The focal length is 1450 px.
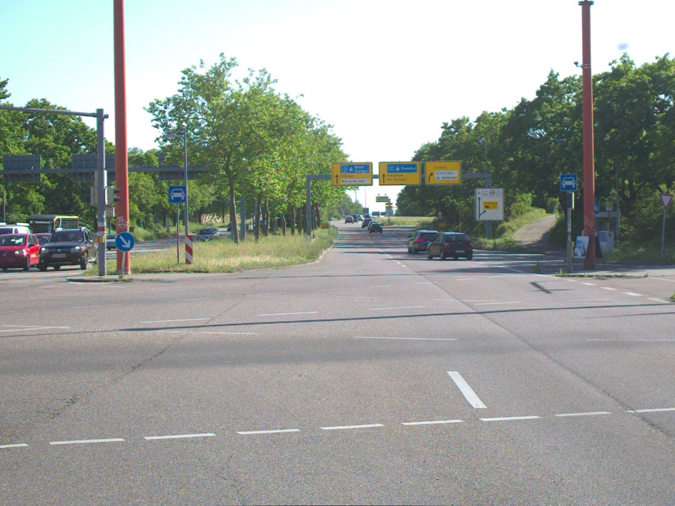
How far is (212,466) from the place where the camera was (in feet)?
31.6

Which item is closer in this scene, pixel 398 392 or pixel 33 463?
pixel 33 463

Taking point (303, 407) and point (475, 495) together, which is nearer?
point (475, 495)

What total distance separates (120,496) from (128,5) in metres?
40.8

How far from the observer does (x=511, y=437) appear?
11.0 meters

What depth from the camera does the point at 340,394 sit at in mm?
13608

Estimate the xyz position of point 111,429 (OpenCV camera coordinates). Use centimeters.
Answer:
(-176, 136, 1125)

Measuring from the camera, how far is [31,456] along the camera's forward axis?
10060mm

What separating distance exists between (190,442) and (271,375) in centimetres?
448

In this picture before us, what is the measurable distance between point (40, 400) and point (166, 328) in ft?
29.7

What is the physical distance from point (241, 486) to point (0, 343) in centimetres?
1106

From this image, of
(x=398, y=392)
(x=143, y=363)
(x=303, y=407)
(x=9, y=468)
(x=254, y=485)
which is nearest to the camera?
(x=254, y=485)

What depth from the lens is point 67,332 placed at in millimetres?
21014

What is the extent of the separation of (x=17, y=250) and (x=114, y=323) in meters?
35.0

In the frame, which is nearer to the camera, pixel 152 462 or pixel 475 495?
pixel 475 495

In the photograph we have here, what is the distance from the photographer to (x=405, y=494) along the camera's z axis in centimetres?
856

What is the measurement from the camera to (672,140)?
7503 cm

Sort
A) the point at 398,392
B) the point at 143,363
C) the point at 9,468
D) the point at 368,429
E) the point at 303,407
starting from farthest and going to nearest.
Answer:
the point at 143,363
the point at 398,392
the point at 303,407
the point at 368,429
the point at 9,468

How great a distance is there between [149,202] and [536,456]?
113 ft

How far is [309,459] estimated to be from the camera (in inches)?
391

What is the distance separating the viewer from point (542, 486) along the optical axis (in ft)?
28.9

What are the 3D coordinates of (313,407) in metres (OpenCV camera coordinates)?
(-0.21, 1.33, 12.51)

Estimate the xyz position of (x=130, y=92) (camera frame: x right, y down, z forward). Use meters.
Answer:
(-6.89, -5.28, 47.93)
